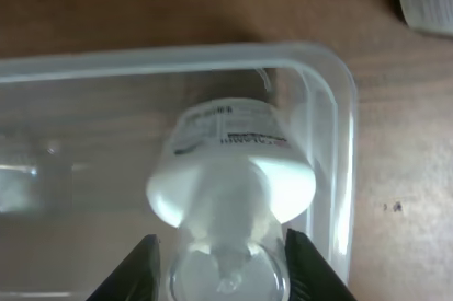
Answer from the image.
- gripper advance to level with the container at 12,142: 5.4 inches
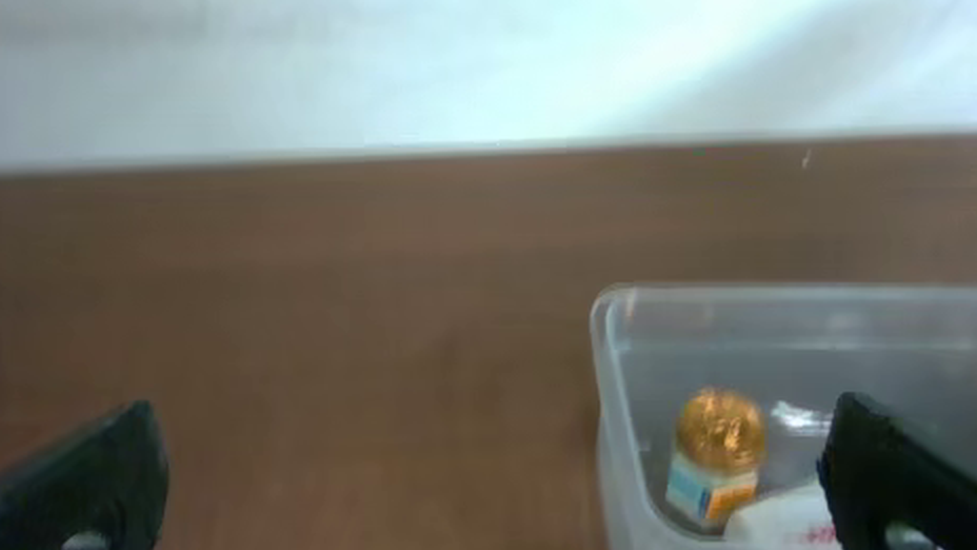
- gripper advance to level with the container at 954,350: 8.1 inches
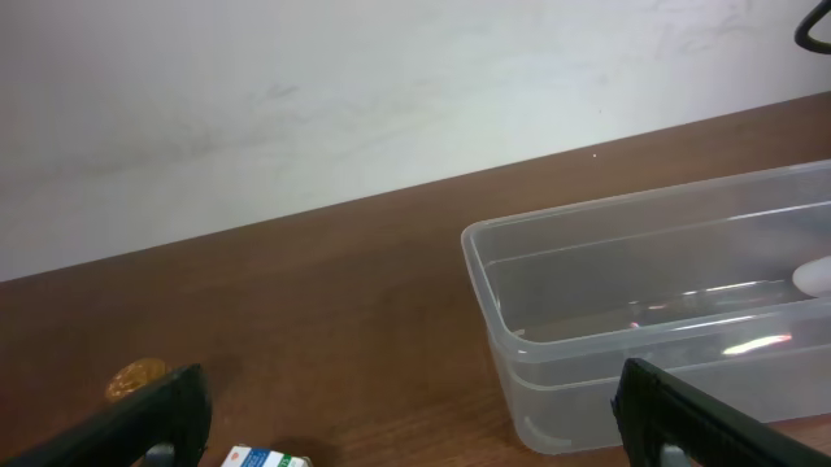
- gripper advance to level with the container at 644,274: 8.5 inches
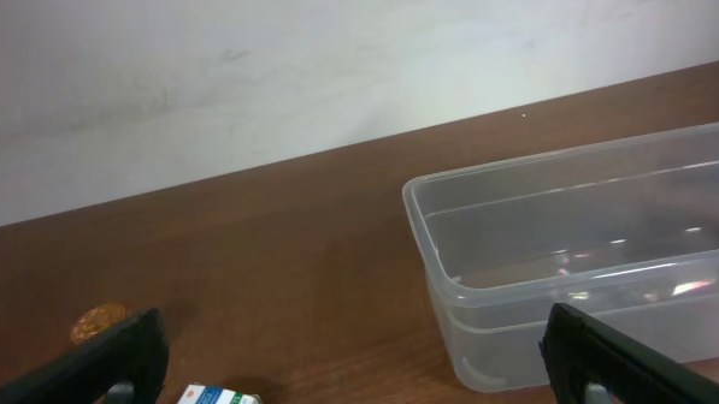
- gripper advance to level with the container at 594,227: 8.6 inches
